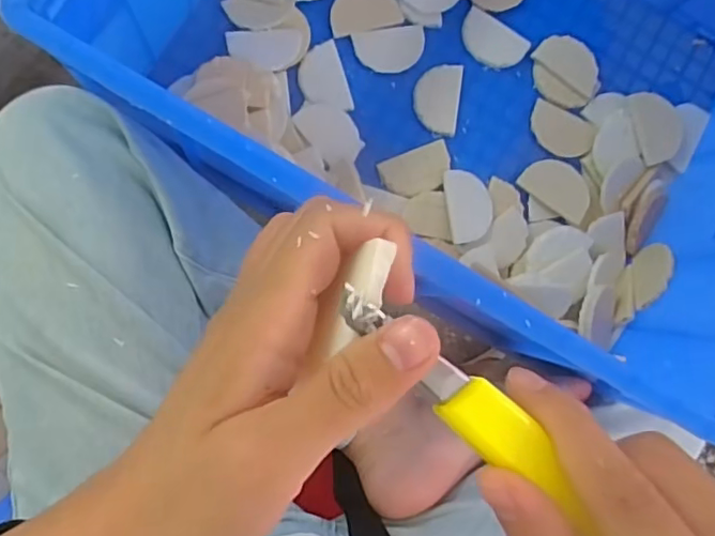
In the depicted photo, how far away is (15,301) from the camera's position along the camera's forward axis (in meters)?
0.390

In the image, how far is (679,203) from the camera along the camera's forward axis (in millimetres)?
581

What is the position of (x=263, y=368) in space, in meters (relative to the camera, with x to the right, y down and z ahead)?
(-0.025, 0.027, 0.167)

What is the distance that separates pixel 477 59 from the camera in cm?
60.4

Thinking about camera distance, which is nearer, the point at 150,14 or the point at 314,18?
the point at 150,14

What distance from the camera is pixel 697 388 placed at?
1.514 feet

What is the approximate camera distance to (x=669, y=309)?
53.0 cm

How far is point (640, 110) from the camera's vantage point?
598 mm

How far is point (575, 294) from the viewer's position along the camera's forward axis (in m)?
0.562

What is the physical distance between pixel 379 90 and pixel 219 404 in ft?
1.551

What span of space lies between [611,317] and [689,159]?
17.9 cm

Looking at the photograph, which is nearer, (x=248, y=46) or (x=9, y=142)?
(x=9, y=142)

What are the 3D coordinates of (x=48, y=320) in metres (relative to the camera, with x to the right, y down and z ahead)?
(-0.195, 0.033, 0.385)

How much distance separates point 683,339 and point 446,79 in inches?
11.86

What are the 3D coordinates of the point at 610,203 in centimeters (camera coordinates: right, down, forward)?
(23.2, -5.9, 58.6)

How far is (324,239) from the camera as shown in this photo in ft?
0.583

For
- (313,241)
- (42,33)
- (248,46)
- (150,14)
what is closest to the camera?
(313,241)

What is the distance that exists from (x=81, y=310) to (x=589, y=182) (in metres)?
0.456

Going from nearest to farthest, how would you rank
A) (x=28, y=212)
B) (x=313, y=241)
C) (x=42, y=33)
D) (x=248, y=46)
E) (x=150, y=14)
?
(x=313, y=241) < (x=42, y=33) < (x=28, y=212) < (x=150, y=14) < (x=248, y=46)

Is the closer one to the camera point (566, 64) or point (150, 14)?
point (150, 14)

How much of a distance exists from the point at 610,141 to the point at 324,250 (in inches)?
19.73

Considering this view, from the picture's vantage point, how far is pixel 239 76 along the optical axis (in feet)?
1.765

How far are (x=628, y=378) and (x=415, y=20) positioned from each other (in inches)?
14.93
